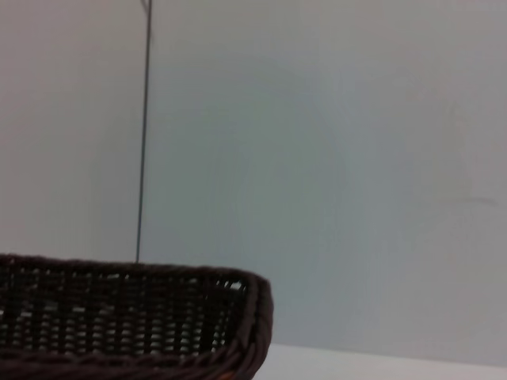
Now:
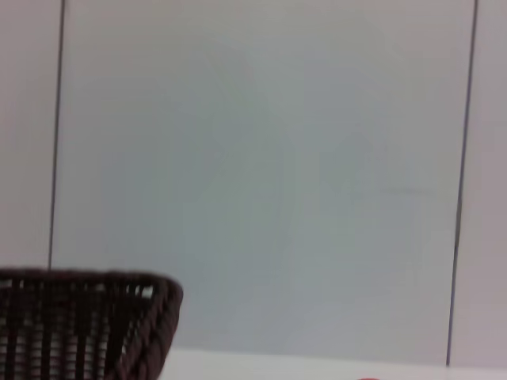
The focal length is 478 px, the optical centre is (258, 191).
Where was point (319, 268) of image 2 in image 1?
[382, 270]
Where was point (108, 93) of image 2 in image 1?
[188, 108]
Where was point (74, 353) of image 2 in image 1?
[172, 336]
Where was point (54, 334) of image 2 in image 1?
[155, 320]
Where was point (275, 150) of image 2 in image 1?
[340, 158]
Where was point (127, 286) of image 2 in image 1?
[218, 280]
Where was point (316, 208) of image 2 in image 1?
[379, 213]
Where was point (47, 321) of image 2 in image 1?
[150, 309]
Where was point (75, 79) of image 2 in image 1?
[159, 96]
